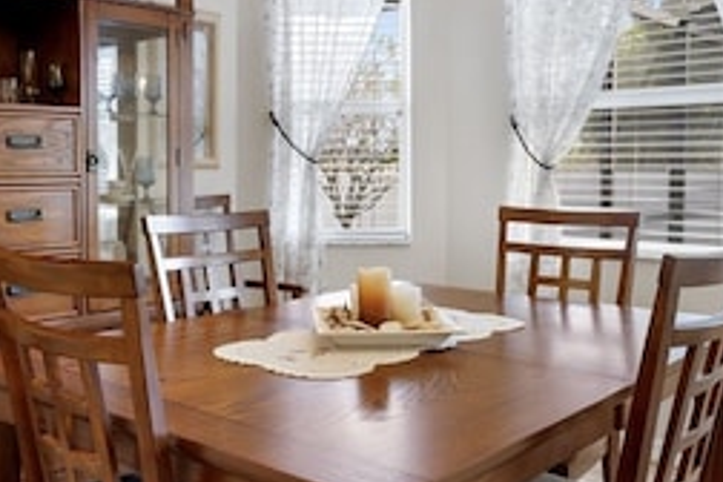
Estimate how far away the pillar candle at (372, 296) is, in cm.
182.9
